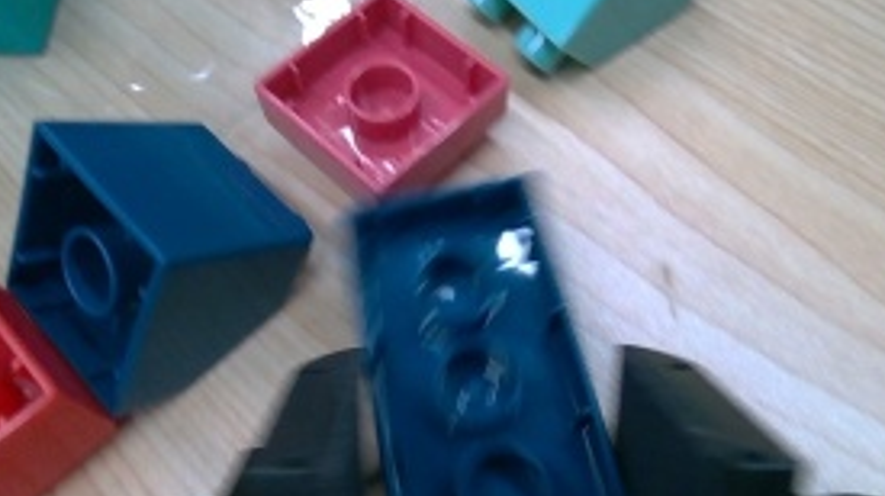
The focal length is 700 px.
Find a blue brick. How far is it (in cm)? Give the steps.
Position in the image: (159, 236)
Edge pixels: (40, 123), (231, 345)
Apparent size = √((231 − 40)² + (345 − 123)²) = 293 px
Actual size ≈ 4.1 cm
Distance from the camera = focal length × actual size ÷ apparent size = 700 × 4.1 ÷ 293 = 9.8 cm
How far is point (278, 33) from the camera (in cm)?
14.0
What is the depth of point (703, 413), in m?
0.076
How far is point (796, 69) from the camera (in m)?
0.134
